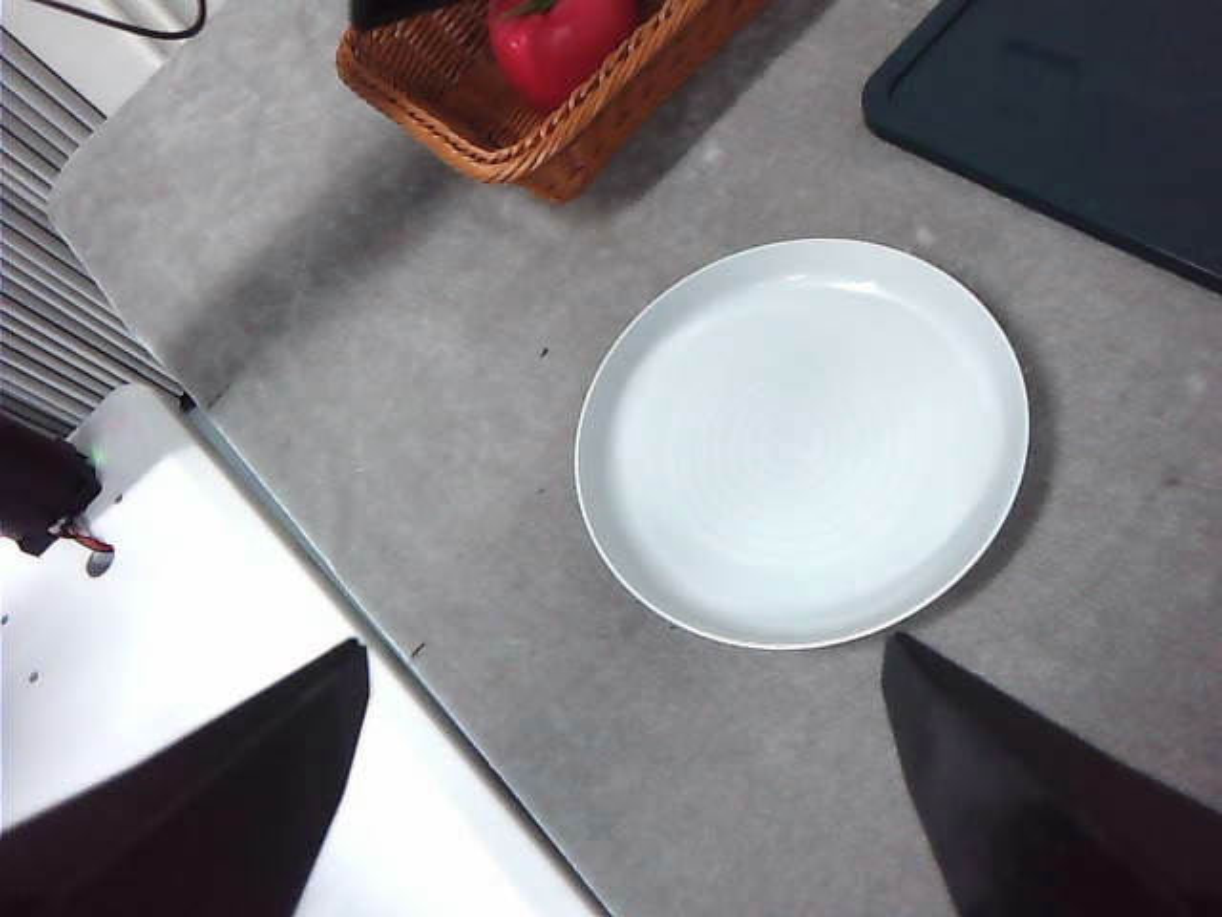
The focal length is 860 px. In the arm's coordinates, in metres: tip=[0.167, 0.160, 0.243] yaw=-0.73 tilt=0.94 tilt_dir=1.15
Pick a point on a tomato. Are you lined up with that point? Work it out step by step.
Tomato: at (548, 42)
Spot straight below the gripper: (862, 827)
Error right in the picture ≈ -0.099 m
Error up in the picture ≈ 0.362 m
Picture right, in the arm's axes = (cos(yaw), sin(yaw)) = (cos(-0.73), sin(-0.73)) = (0.745, -0.667)
Picture up, in the arm's axes = (-sin(yaw), cos(yaw)) = (0.667, 0.745)
Move = error right × picture right + error up × picture up = -0.099 × (0.745, -0.667) + 0.362 × (0.667, 0.745) = (0.168, 0.336) m
Target = tip + move = (0.167, 0.160) + (0.168, 0.336) = (0.335, 0.496) m
Length of the move = √(0.168² + 0.336²) = 0.376 m
Lined up (within 0.02 m)? 0.376 ≥ 0.02, so no
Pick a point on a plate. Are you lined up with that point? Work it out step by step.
Plate: at (804, 425)
Spot straight below the gripper: (862, 827)
Error right in the picture ≈ -0.001 m
Error up in the picture ≈ 0.157 m
Picture right, in the arm's axes = (cos(yaw), sin(yaw)) = (cos(-0.73), sin(-0.73)) = (0.745, -0.667)
Picture up, in the arm's axes = (-sin(yaw), cos(yaw)) = (0.667, 0.745)
Move = error right × picture right + error up × picture up = -0.001 × (0.745, -0.667) + 0.157 × (0.667, 0.745) = (0.104, 0.118) m
Target = tip + move = (0.167, 0.160) + (0.104, 0.118) = (0.271, 0.278) m
Length of the move = √(0.104² + 0.118²) = 0.157 m
Lined up (within 0.02 m)? 0.157 ≥ 0.02, so no
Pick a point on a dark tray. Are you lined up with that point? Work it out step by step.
Dark tray: at (1079, 106)
Spot straight below the gripper: (862, 827)
Error right in the picture ≈ 0.134 m
Error up in the picture ≈ 0.289 m
Picture right, in the arm's axes = (cos(yaw), sin(yaw)) = (cos(-0.73), sin(-0.73)) = (0.745, -0.667)
Picture up, in the arm's axes = (-sin(yaw), cos(yaw)) = (0.667, 0.745)
Move = error right × picture right + error up × picture up = 0.134 × (0.745, -0.667) + 0.289 × (0.667, 0.745) = (0.293, 0.126) m
Target = tip + move = (0.167, 0.160) + (0.293, 0.126) = (0.460, 0.286) m
Length of the move = √(0.293² + 0.126²) = 0.319 m
Lined up (within 0.02 m)? 0.319 ≥ 0.02, so no
